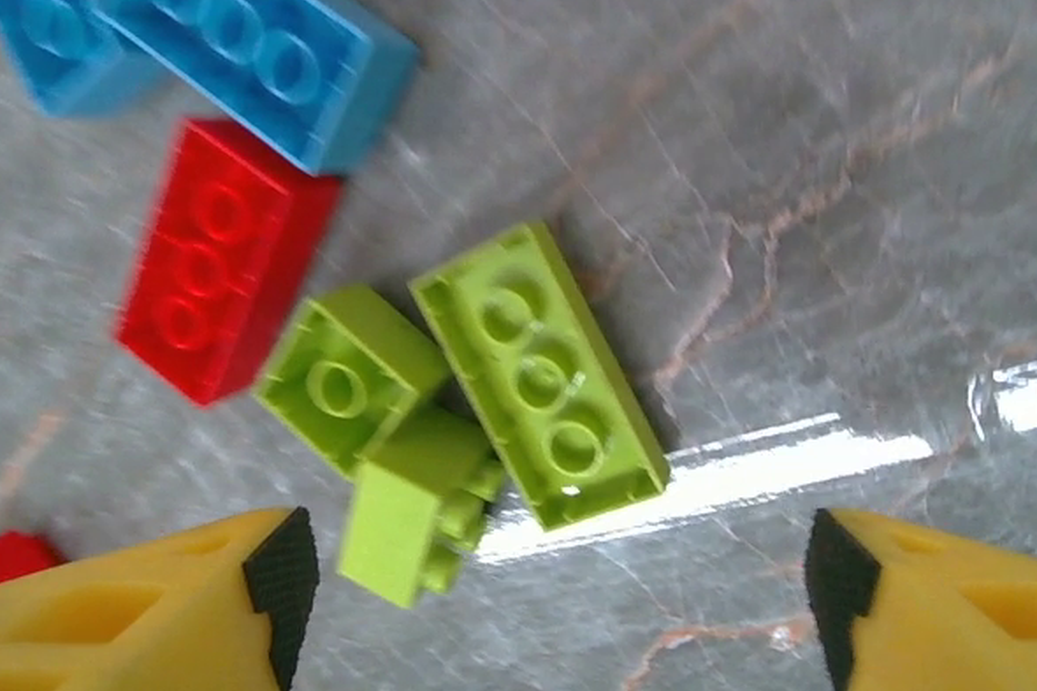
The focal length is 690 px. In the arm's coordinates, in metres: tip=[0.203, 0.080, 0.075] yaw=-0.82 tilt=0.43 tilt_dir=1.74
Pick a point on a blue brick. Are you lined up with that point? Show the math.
Blue brick: at (261, 41)
Going straight down, the gripper lands at: (663, 380)
Gap right in the picture ≈ -0.082 m
Gap up in the picture ≈ 0.072 m
Picture right, in the arm's axes = (cos(yaw), sin(yaw)) = (cos(-0.82), sin(-0.82)) = (0.682, -0.731)
Picture up, in the arm's axes = (-sin(yaw), cos(yaw)) = (0.731, 0.682)
Move = gap right × picture right + gap up × picture up = -0.082 × (0.682, -0.731) + 0.072 × (0.731, 0.682) = (-0.003, 0.109) m
New position = tip + move = (0.203, 0.080) + (-0.003, 0.109) = (0.200, 0.189) m
Length of the move = √((-0.003)² + 0.109²) = 0.109 m
Lined up (within 0.02 m)? 0.109 ≥ 0.02, so no
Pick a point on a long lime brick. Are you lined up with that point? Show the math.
Long lime brick: at (536, 375)
Going straight down, the gripper lands at: (663, 380)
Gap right in the picture ≈ -0.026 m
Gap up in the picture ≈ 0.001 m
Picture right, in the arm's axes = (cos(yaw), sin(yaw)) = (cos(-0.82), sin(-0.82)) = (0.682, -0.731)
Picture up, in the arm's axes = (-sin(yaw), cos(yaw)) = (0.731, 0.682)
Move = gap right × picture right + gap up × picture up = -0.026 × (0.682, -0.731) + 0.001 × (0.731, 0.682) = (-0.017, 0.020) m
New position = tip + move = (0.203, 0.080) + (-0.017, 0.020) = (0.186, 0.100) m
Length of the move = √((-0.017)² + 0.020²) = 0.026 m
Lined up (within 0.02 m)? 0.026 ≥ 0.02, so no
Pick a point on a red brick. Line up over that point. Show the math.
Red brick: at (225, 261)
Going straight down, the gripper lands at: (663, 380)
Gap right in the picture ≈ -0.099 m
Gap up in the picture ≈ 0.024 m
Picture right, in the arm's axes = (cos(yaw), sin(yaw)) = (cos(-0.82), sin(-0.82)) = (0.682, -0.731)
Picture up, in the arm's axes = (-sin(yaw), cos(yaw)) = (0.731, 0.682)
Move = gap right × picture right + gap up × picture up = -0.099 × (0.682, -0.731) + 0.024 × (0.731, 0.682) = (-0.050, 0.089) m
New position = tip + move = (0.203, 0.080) + (-0.050, 0.089) = (0.153, 0.169) m
Length of the move = √((-0.050)² + 0.089²) = 0.102 m
Lined up already (within 0.02 m)? 0.102 ≥ 0.02, so no
